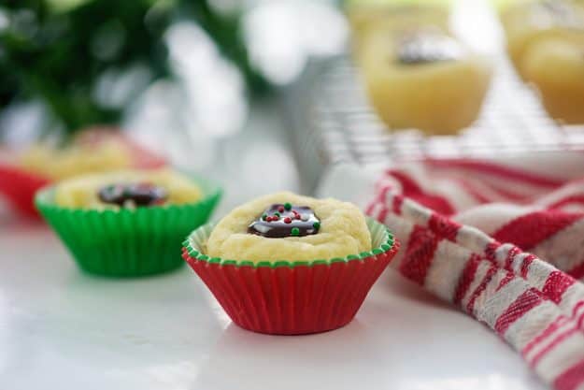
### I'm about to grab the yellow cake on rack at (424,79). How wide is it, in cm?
3.9cm or so.

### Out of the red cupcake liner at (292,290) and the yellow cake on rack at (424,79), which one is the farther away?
The yellow cake on rack, I'd say.

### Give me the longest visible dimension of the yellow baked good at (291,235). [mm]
About 36mm, I think.

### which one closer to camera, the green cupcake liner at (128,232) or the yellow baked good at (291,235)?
The nearer one is the yellow baked good.

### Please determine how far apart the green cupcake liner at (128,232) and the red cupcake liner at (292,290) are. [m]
Just about 0.072m.

